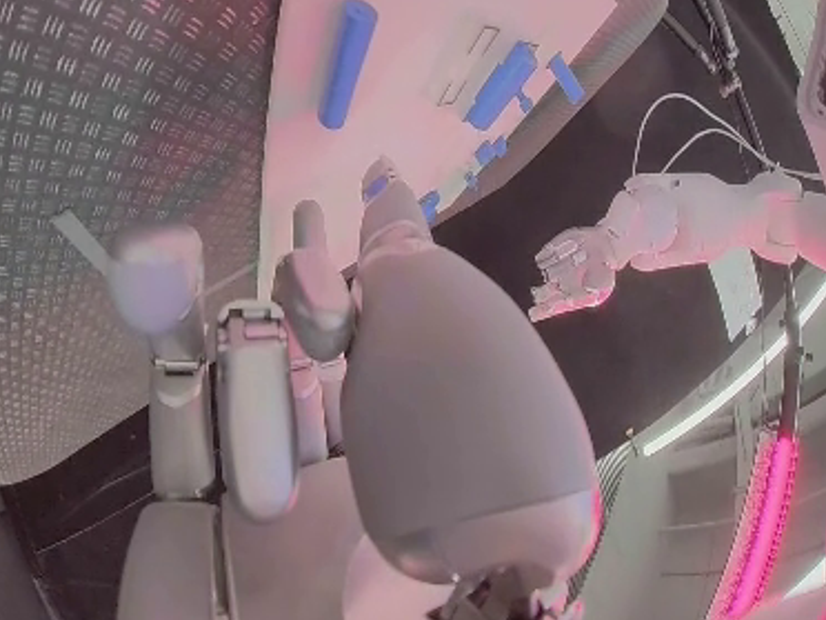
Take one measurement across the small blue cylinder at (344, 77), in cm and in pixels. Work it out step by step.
Real size ≈ 5.0 cm
Endpoints: (333, 130), (362, 0)
Size in the image = √((362 - 333)² + (130 - 0)²) = 133 px
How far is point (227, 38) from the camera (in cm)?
8.6
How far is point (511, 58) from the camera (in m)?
0.163
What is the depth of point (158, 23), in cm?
6.5
